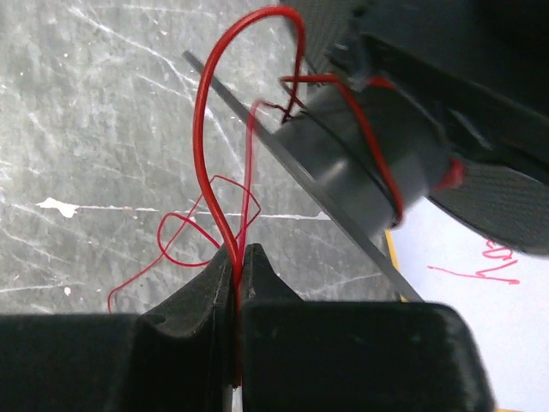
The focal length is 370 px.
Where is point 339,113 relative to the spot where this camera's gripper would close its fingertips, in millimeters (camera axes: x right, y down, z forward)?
(43, -62, 28)

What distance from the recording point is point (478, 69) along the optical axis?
7.0 centimetres

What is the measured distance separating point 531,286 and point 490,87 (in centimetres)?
43.6

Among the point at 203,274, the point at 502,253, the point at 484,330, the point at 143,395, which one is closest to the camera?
the point at 143,395

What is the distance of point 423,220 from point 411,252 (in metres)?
0.045

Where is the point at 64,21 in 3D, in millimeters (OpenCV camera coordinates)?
(-210, -185, 358)

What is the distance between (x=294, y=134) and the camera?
183 mm

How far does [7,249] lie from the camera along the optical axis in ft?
1.109

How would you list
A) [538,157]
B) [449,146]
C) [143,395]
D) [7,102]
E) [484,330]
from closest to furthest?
[143,395]
[538,157]
[449,146]
[7,102]
[484,330]

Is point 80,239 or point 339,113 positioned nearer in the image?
point 339,113

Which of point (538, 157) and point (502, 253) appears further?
point (502, 253)

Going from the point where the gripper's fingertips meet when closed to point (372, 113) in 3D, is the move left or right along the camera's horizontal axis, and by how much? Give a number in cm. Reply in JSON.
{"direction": "right", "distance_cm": 5.7}

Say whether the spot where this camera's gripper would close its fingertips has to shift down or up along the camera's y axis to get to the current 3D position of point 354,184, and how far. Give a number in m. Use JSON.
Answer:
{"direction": "up", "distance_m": 0.028}

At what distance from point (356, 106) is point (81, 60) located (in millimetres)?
318

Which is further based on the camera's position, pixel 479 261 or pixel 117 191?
pixel 479 261

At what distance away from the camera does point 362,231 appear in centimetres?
18.2

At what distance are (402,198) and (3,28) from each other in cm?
39.2

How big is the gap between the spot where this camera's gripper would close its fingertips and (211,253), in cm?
27.6

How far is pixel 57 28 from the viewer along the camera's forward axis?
1.168ft

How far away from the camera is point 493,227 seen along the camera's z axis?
0.203m

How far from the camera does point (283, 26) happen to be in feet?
1.486

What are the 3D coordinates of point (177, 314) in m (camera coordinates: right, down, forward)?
(-0.020, 0.022, 0.076)

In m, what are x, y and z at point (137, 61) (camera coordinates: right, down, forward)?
(-0.145, -0.153, 0.386)

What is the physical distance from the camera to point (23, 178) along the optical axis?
13.53 inches

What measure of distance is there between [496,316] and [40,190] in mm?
512

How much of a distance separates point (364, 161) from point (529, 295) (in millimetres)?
363

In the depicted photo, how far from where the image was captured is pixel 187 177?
406mm
